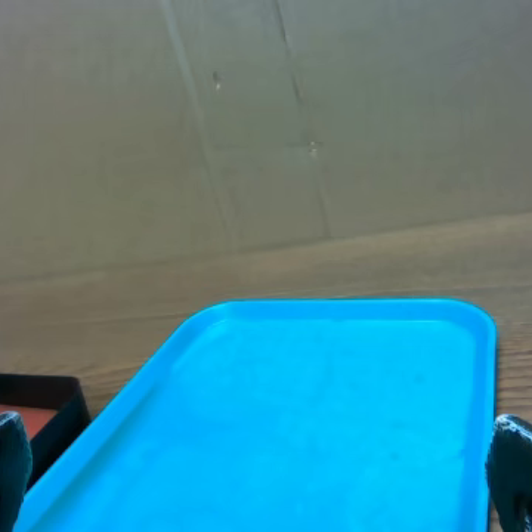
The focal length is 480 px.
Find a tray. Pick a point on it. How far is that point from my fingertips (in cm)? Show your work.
Where the fingertips would meet: pixel (254, 440), depth ≈ 9.5 cm
Tray: pixel (300, 418), depth ≈ 35.4 cm
Ahead = object depth − fingertip depth = 35.4 − 9.5 = 25.9 cm
Right of the fingertips ≈ 3.3 cm
Down from the fingertips ≈ 7.9 cm
Distance = √(ahead² + right² + down²) = √(25.9² + 3.3² + 7.9²) = 27.3 cm
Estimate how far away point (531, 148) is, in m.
0.517
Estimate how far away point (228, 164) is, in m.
0.640
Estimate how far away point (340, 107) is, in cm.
56.0
